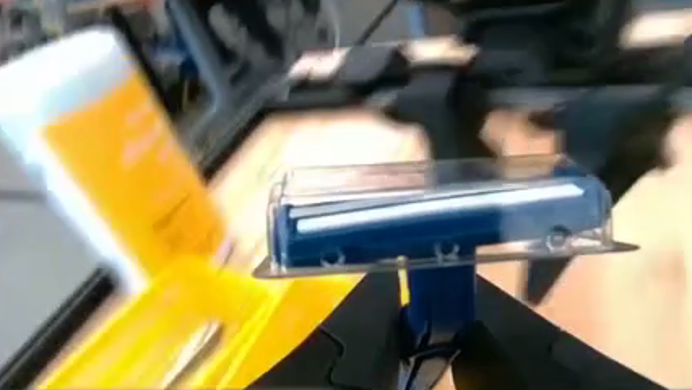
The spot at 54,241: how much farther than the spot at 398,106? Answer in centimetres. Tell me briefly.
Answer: 209.4 centimeters behind.
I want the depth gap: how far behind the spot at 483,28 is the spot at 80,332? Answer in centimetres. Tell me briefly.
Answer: About 27.3 centimeters.
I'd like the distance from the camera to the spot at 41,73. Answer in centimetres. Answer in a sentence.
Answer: I'd estimate 37.3 centimeters.
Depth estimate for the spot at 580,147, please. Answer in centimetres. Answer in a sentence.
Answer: It's about 17.5 centimeters away.
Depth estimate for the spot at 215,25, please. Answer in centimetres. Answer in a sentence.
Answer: The spot at 215,25 sits about 282.1 centimeters away.
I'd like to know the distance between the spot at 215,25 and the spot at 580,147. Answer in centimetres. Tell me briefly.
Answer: 289.1 centimeters
